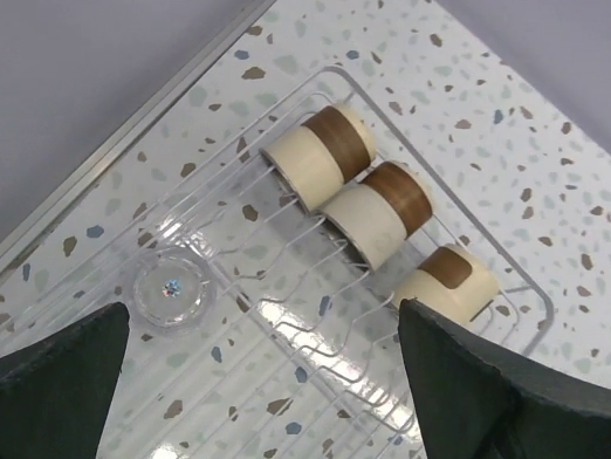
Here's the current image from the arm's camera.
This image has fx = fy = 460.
**Question:** Let me know the depth of the point at [218, 252].
[1] 22.8 cm
[2] 90.8 cm
[3] 45.5 cm
[4] 181.0 cm
**Answer:** [3]

**Question:** Estimate the depth separation of the point at [562, 329] relative to the point at [393, 299].
[1] 6.4 cm
[2] 3.1 cm
[3] 28.0 cm
[4] 13.4 cm
**Answer:** [4]

**Question:** Depth-wise, which is further back, the point at [555, 117] or the point at [138, 184]?
[1] the point at [138, 184]
[2] the point at [555, 117]
**Answer:** [2]

**Question:** From the camera, how far is the point at [174, 144]?
[1] 46.4 cm
[2] 22.8 cm
**Answer:** [1]

**Question:** I want to know how far the point at [577, 369] is from the camera.
[1] 27.6 cm
[2] 53.9 cm
**Answer:** [2]

**Question:** Measure the straight-line distance from the point at [562, 329] to the point at [138, 184].
[1] 33.1 cm
[2] 50.6 cm
[3] 21.6 cm
[4] 77.3 cm
**Answer:** [2]

**Question:** Not the pixel distance, the real one: how far is the point at [577, 369] from the point at [218, 252]?
[1] 43.8 cm
[2] 20.0 cm
**Answer:** [1]

**Question:** I need the actual distance from the point at [555, 117] to the point at [393, 299], not the on-screen one.
[1] 18.5 cm
[2] 37.6 cm
**Answer:** [2]

